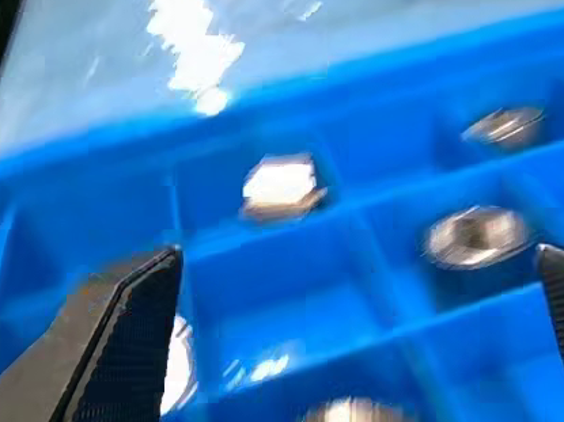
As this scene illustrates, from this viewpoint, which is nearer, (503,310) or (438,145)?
(503,310)

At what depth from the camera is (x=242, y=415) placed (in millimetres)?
132

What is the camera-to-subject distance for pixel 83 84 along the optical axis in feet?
1.211

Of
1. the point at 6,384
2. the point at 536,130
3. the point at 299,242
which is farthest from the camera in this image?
the point at 536,130

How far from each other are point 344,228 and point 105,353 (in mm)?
111

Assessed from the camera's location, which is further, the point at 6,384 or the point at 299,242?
the point at 299,242

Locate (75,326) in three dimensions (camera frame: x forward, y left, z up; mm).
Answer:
(72, 27, -15)

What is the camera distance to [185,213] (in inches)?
7.96

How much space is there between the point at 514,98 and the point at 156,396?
18.7 centimetres

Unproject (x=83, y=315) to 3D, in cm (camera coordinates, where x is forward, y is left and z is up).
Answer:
(7.4, 2.7, -1.4)

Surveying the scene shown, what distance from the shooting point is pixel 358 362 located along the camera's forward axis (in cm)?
13.3

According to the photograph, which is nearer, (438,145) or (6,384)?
(6,384)

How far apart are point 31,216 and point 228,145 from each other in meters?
0.073

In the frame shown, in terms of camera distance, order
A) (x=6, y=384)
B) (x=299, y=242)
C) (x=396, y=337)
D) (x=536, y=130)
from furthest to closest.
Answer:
(x=536, y=130) > (x=299, y=242) > (x=396, y=337) > (x=6, y=384)

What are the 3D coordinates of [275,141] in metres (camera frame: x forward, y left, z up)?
(0.200, 0.002, 0.026)

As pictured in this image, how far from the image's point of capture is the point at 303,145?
204 mm

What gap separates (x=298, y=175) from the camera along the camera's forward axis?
0.188 metres

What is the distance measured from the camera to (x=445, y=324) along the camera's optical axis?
13.3 centimetres

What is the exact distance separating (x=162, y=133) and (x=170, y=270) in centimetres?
10.2

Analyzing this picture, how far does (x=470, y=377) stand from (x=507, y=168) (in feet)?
0.227

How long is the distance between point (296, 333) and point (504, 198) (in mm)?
81

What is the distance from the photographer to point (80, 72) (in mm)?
387

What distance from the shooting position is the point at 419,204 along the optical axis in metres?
0.173
